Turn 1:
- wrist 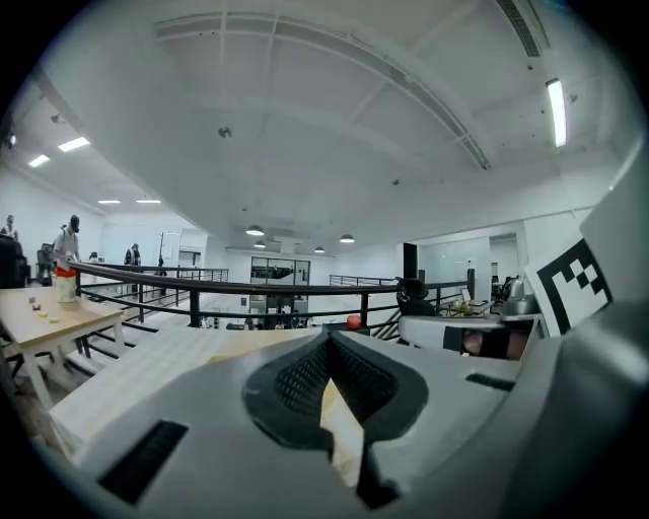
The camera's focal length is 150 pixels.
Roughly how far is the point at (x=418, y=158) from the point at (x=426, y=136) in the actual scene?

Straight line: 2.0 ft.

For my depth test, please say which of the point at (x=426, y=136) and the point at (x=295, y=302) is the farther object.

It's the point at (x=295, y=302).

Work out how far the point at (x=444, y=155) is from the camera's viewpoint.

Around 7.9 ft.

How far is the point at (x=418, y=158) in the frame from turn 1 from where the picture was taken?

Its depth is about 8.8 ft.

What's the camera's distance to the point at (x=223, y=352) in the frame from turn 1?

Approximately 1.7 ft.

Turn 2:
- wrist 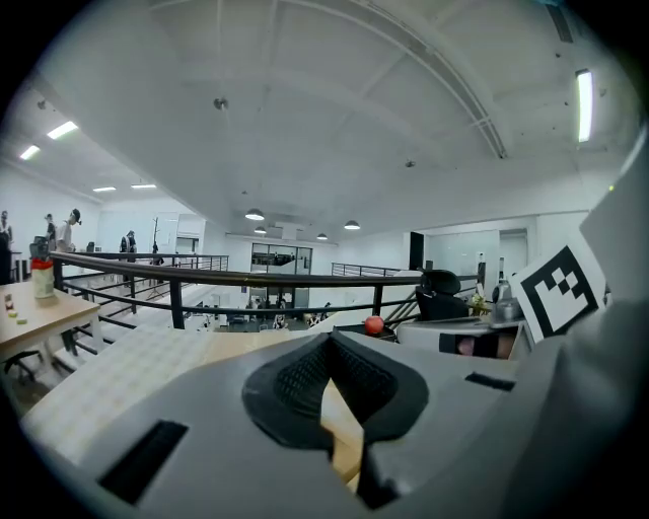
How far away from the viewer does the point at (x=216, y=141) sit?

Depth: 7.5 ft.

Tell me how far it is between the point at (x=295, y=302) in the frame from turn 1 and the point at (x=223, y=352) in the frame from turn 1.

Straight line: 27.4 ft.

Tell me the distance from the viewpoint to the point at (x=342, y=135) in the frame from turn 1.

7.9 ft from the camera.

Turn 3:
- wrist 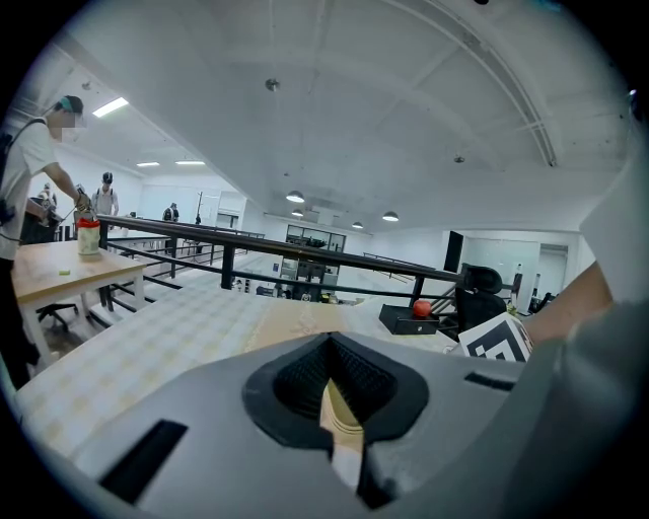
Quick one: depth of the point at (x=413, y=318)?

Approximately 1.9 ft.

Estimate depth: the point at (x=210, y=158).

The point at (x=210, y=158) sits about 6.8 ft away.

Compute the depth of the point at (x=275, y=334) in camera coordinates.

About 1.4 ft.

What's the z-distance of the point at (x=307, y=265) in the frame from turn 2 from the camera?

It's 24.5 ft away.

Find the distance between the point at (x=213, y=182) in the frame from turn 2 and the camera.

It's 10.6 ft away.

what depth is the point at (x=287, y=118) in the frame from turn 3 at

That's 7.9 ft.

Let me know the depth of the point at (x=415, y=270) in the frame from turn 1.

The depth is 17.1 ft.

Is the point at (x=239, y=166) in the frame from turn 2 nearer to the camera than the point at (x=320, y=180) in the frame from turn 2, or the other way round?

The point at (x=239, y=166) in the frame from turn 2 is closer.

